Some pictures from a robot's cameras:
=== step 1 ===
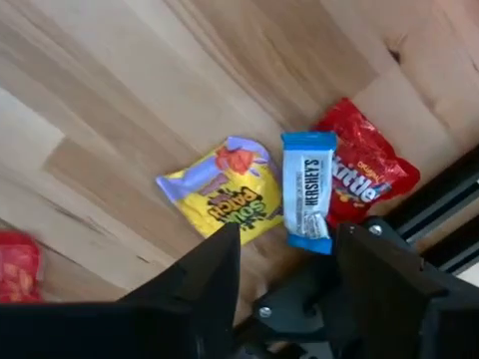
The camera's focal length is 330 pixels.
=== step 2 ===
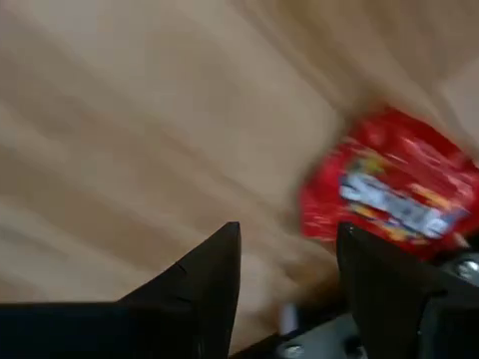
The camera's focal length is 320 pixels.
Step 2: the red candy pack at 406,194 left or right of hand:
right
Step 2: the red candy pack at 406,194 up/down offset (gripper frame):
up by 2 mm
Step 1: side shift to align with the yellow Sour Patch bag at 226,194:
left by 35 mm
